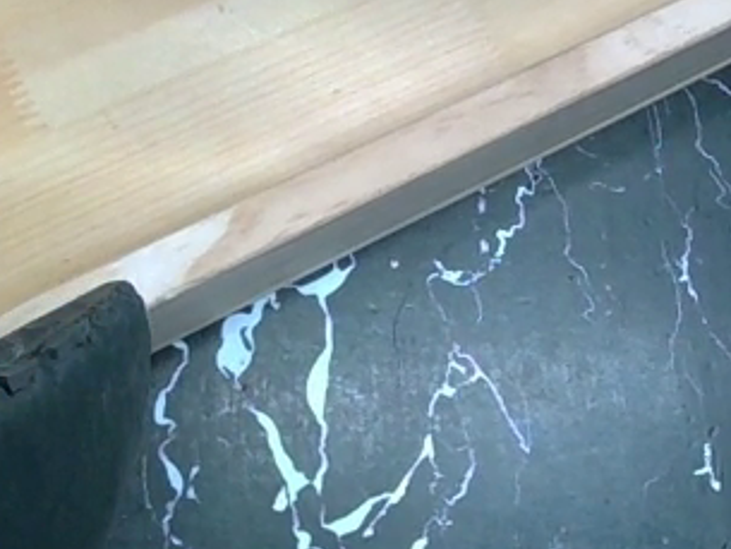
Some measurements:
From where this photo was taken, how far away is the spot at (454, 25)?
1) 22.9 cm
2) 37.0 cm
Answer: 2)
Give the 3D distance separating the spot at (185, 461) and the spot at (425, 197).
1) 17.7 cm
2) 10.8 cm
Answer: 2)
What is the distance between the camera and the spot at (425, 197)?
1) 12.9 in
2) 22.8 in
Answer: 1)
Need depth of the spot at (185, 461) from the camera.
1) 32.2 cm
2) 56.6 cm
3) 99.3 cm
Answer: 1)
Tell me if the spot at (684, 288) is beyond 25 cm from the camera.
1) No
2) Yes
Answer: 2)
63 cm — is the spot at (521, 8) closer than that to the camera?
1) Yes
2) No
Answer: 1)
